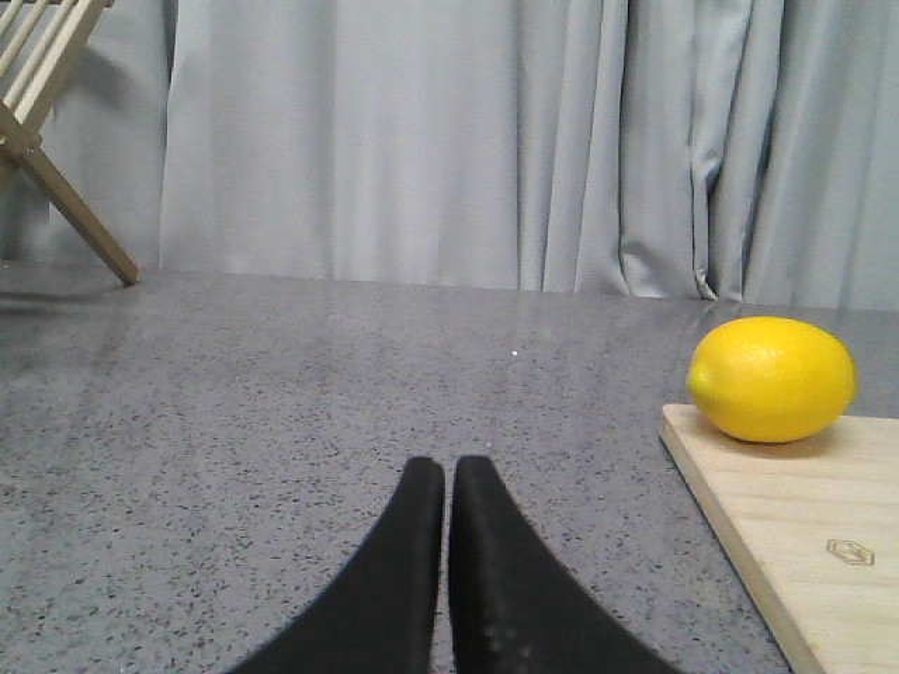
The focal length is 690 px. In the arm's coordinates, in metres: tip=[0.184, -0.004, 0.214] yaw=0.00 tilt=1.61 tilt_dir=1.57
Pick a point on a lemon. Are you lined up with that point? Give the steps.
Lemon: pixel (773, 378)
Spot straight below the gripper: below the picture
Offset right in the picture ≈ 0.162 m
Offset up in the picture ≈ 0.204 m
Picture right, in the arm's axes = (cos(yaw), sin(yaw)) = (cos(0.00), sin(0.00)) = (1.000, 0.000)
Picture up, in the arm's axes = (-sin(yaw), cos(yaw)) = (0.000, 1.000)
Move = offset right · picture right + offset up · picture up = 0.162 · (1.000, 0.000) + 0.204 · (0.000, 1.000) = (0.162, 0.204) m
Target = tip + move = (0.184, -0.004) + (0.162, 0.204) = (0.346, 0.200) m
Length of the move = √(0.162² + 0.204²) = 0.260 m
Lined up (within 0.02 m)? 0.260 ≥ 0.02, so no
